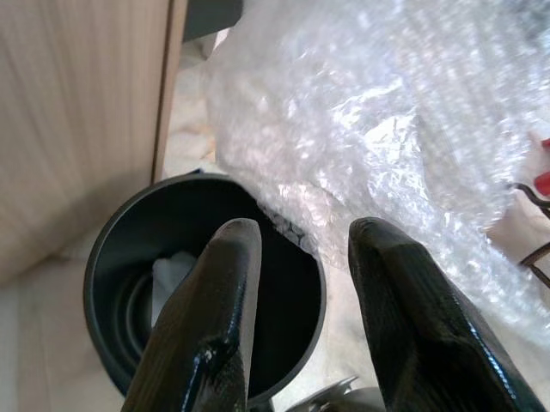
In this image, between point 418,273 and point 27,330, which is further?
point 27,330

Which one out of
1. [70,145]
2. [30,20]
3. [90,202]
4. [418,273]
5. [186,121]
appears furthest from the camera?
[186,121]

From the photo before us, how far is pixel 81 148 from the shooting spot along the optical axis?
377 mm

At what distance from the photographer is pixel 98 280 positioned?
388 millimetres

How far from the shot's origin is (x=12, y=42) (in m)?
0.230

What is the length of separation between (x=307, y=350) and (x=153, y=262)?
1.137 ft

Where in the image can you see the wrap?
[387, 129]

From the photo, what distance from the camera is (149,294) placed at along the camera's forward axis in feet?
2.059

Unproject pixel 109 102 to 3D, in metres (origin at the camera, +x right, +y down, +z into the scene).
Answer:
(-0.176, -0.105, 0.354)

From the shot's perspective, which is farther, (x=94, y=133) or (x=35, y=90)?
(x=94, y=133)

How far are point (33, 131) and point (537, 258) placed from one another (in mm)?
991

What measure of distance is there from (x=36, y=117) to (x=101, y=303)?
23.2 centimetres

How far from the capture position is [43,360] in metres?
0.552

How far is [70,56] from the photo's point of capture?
10.72 inches

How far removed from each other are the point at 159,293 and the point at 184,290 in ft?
2.032

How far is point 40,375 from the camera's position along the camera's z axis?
543 mm

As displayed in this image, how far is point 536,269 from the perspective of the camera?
2.829ft

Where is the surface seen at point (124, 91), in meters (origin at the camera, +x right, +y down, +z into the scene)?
(-0.162, -0.118, 0.358)
